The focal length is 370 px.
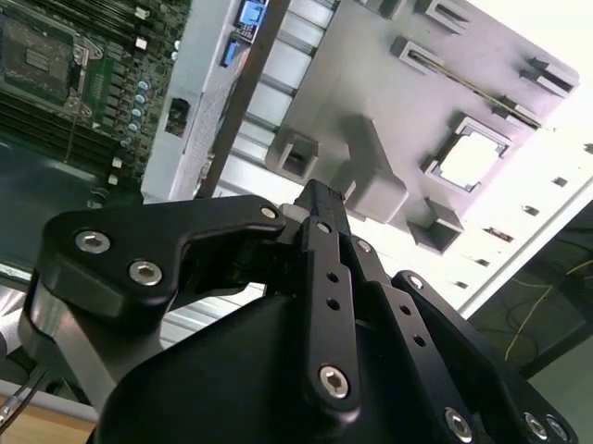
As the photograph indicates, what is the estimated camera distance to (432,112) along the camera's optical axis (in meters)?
0.339

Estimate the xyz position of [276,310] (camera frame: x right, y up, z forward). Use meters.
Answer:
(-0.004, -0.021, 0.084)

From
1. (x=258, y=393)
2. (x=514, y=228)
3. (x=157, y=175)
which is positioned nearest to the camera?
(x=258, y=393)

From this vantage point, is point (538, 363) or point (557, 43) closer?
point (557, 43)

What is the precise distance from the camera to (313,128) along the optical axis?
1.157ft

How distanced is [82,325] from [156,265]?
0.055ft

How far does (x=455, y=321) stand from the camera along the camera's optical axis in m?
0.103

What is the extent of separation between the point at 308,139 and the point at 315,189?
0.693 ft

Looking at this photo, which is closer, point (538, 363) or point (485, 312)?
point (485, 312)

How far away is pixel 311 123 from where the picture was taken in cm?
35.0

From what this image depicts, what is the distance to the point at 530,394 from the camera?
0.085 metres

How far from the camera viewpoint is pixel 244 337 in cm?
7.3

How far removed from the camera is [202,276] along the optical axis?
102mm

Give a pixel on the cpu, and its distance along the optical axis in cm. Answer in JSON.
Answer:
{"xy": [470, 159], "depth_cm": 34.6}

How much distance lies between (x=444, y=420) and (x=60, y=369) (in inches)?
3.07

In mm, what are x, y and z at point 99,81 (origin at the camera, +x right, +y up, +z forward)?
(-174, 124, 324)

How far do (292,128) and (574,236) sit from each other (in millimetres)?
1421

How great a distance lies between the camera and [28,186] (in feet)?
1.066
